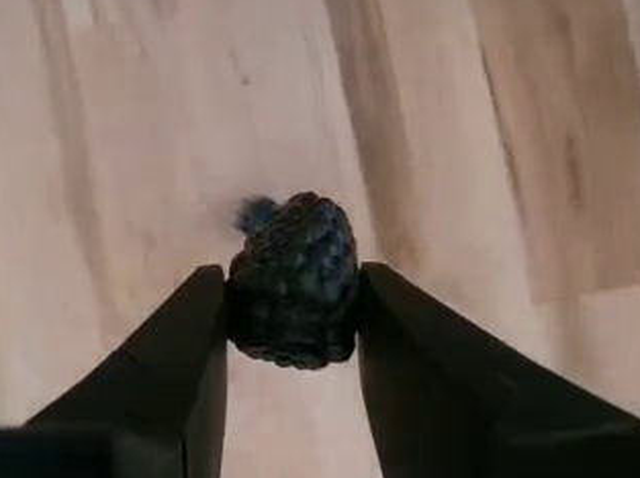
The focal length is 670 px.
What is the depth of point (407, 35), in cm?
21.3
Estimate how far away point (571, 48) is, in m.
0.205
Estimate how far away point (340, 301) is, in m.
0.098
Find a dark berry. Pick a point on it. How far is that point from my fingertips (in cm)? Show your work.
Where the fingertips would meet: at (300, 294), depth ≈ 10.9 cm
Dark berry: at (291, 287), depth ≈ 9.7 cm
Ahead = object depth - fingertip depth = 9.7 - 10.9 = -1.2 cm
Right of the fingertips ≈ -0.3 cm
Down from the fingertips ≈ -0.3 cm
Total distance = √(ahead² + right² + down²) = √((-1.2)² + (-0.3)² + (-0.3)²) = 1.3 cm
